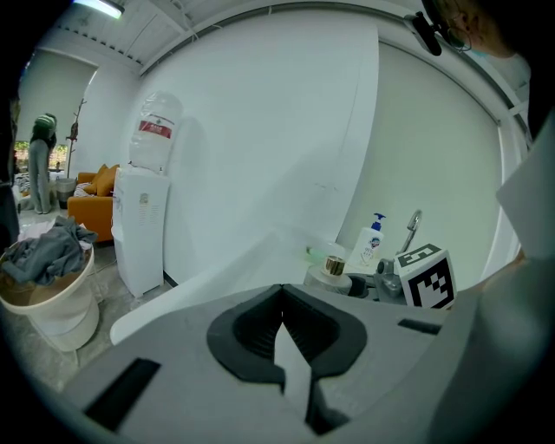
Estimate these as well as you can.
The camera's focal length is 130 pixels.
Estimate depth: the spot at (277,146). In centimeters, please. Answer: 51.2 cm
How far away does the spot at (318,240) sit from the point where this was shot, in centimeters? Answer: 48.6 cm
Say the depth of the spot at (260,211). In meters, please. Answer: 0.558 m
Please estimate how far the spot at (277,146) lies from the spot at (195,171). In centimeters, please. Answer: 48.9 cm
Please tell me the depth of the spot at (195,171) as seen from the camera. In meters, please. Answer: 0.649 m
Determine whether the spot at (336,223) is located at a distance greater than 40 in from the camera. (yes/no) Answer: no
